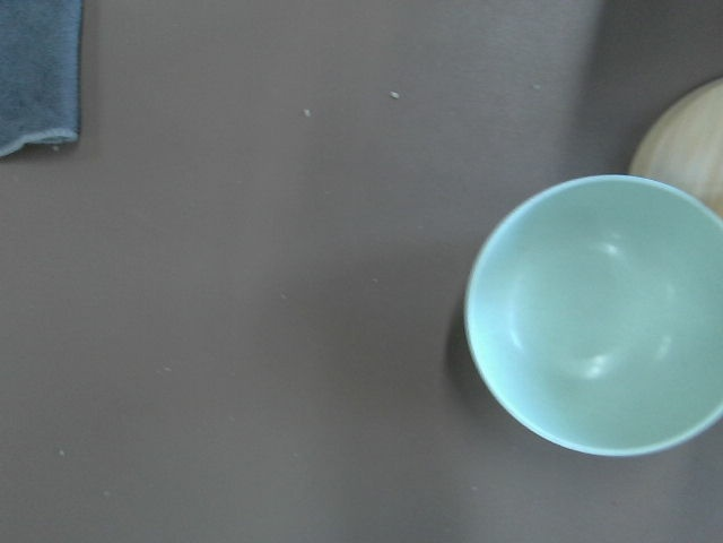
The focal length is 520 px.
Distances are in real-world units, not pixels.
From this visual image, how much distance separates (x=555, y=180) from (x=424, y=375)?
5.54 inches

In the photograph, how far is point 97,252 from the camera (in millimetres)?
354

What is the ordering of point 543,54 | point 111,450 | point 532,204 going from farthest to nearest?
point 111,450 → point 543,54 → point 532,204

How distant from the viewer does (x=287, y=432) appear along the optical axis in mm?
328

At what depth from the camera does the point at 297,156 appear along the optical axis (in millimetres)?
336

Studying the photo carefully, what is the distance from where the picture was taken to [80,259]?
1.167ft

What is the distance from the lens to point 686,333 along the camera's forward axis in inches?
10.63

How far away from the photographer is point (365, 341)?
12.76 inches

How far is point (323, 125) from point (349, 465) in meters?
0.214

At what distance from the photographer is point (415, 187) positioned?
0.324 metres

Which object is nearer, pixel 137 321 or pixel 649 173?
pixel 649 173

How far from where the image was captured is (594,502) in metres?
0.300

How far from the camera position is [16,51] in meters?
0.362

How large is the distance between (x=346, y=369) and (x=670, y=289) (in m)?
0.187

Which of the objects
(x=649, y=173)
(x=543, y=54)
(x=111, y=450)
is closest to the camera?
(x=649, y=173)

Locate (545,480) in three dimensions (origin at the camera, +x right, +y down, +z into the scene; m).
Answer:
(0.106, 0.123, 0.305)

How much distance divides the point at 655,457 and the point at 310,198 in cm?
25.5

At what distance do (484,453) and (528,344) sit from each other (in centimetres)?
7.1

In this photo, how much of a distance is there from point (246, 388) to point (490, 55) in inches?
10.14

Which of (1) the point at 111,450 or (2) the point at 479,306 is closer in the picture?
(2) the point at 479,306

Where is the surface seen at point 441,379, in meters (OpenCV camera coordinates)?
(0.047, 0.066, 0.316)

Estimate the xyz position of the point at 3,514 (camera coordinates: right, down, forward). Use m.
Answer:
(-0.246, 0.167, 0.355)
